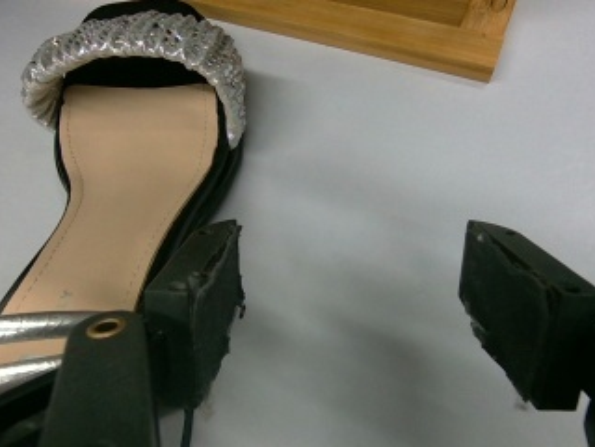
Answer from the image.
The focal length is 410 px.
Work out how far the point at [253, 79] is from the camera's viewpoint. Report lengths in inches. Answer in JSON.
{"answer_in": 7.9}
Work out how far the sandal at [127, 187] is from the camera's viewpoint. Report lengths in inches. Answer in JSON.
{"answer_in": 6.3}
Work out how far the point at [542, 319] is from the camera's viewpoint. Report lengths in inches. Answer in JSON.
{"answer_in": 2.7}
